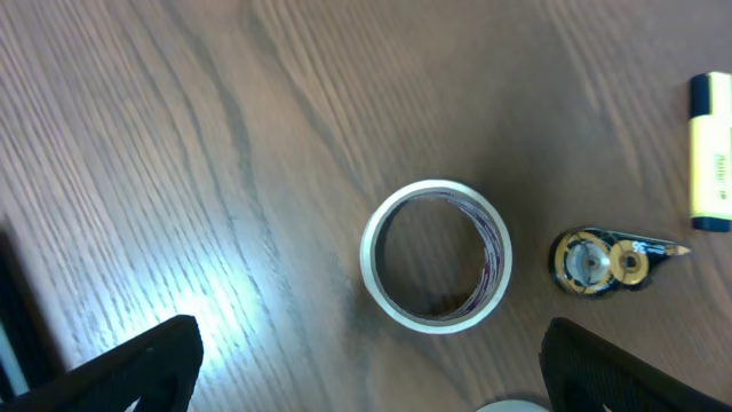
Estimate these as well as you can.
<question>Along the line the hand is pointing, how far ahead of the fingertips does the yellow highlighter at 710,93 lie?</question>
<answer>206 millimeters</answer>
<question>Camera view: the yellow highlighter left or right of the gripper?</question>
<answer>Right</answer>
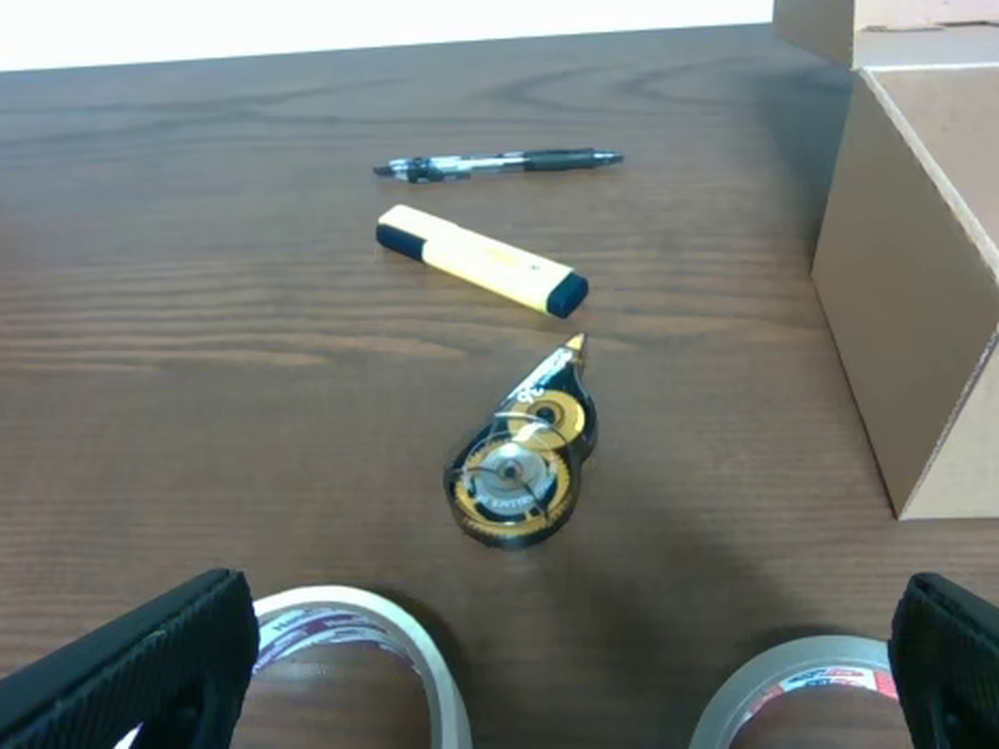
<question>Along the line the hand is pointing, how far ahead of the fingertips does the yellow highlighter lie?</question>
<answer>250 millimeters</answer>
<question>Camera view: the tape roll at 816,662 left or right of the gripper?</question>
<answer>Right</answer>
